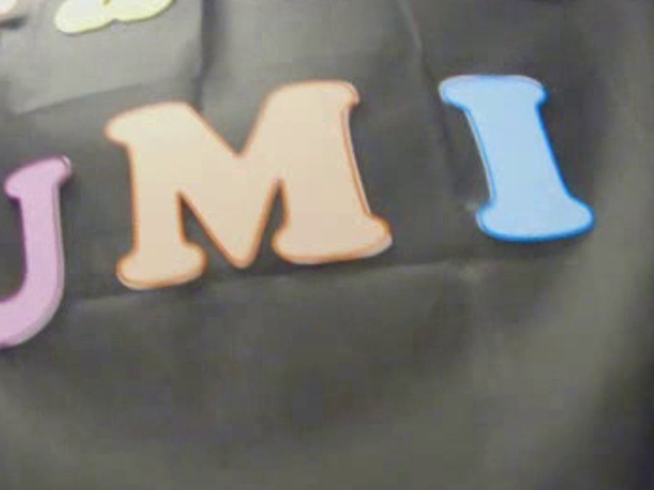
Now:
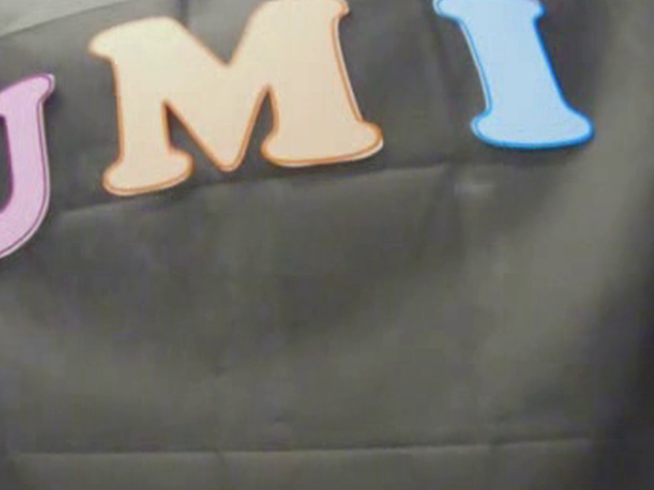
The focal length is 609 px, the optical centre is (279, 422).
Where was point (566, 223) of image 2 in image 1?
[568, 315]
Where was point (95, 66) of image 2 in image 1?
[110, 152]
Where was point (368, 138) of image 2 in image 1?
[377, 234]
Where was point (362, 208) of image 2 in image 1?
[371, 303]
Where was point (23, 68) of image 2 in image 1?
[40, 149]
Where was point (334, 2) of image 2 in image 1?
[344, 91]
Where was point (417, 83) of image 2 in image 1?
[424, 175]
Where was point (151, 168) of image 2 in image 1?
[165, 261]
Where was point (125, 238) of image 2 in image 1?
[137, 330]
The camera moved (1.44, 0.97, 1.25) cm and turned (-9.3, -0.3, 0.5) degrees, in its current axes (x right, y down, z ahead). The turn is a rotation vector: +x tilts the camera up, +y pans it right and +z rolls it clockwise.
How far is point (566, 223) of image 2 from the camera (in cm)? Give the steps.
Match in image 1: (568, 315)
Lens distortion: too large to triangulate
Depth ≈ 65.4 cm
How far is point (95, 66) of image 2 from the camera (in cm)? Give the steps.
Match in image 1: (110, 152)
Lens distortion: too large to triangulate
Depth ≈ 72.5 cm
